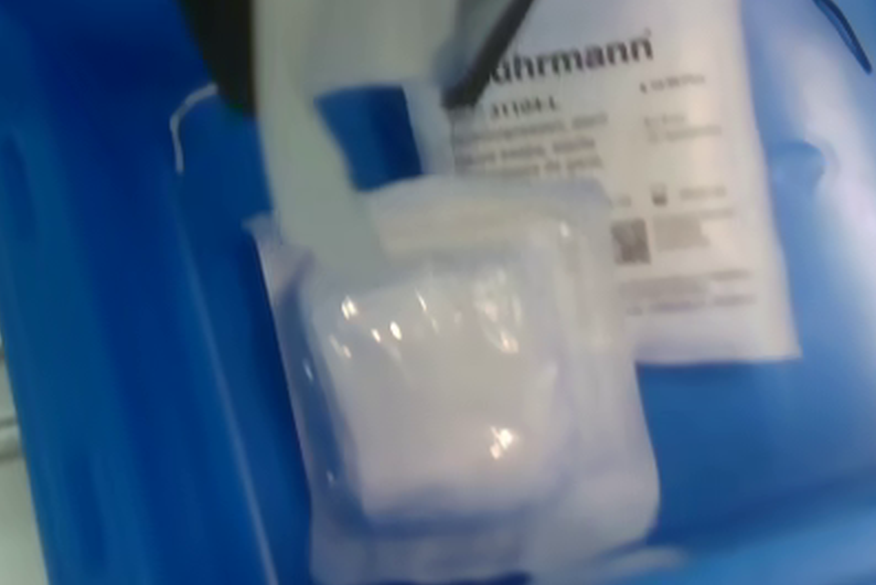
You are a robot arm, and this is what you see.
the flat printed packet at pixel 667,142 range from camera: 10.3 in
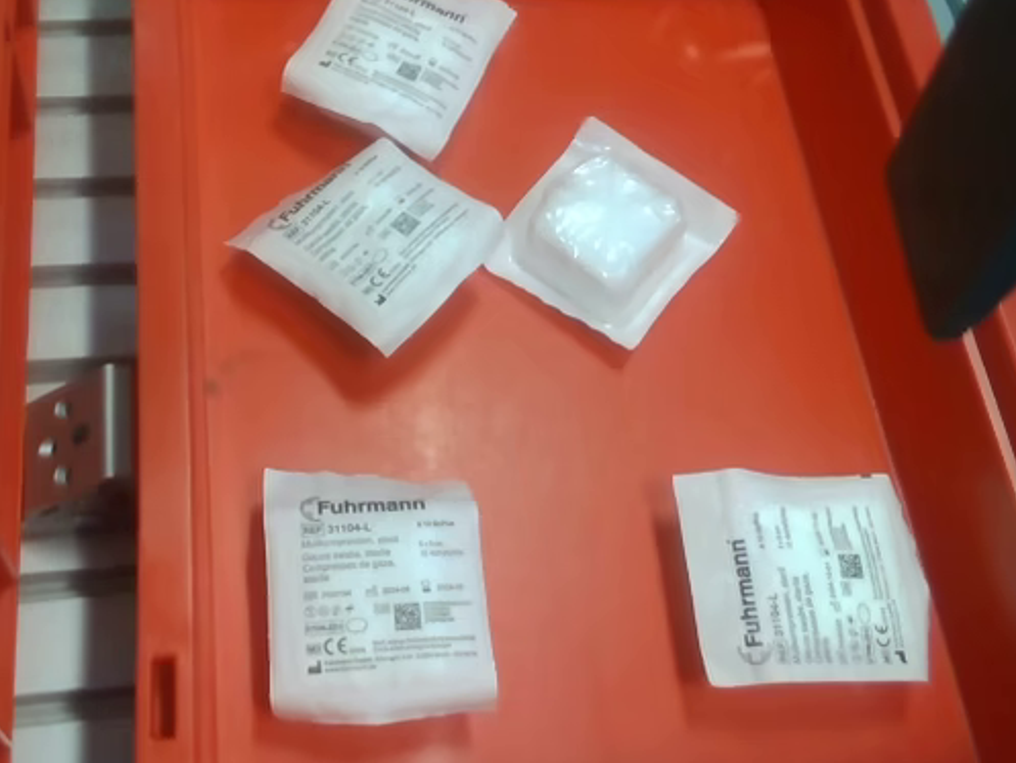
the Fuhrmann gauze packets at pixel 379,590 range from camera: 15.6 in
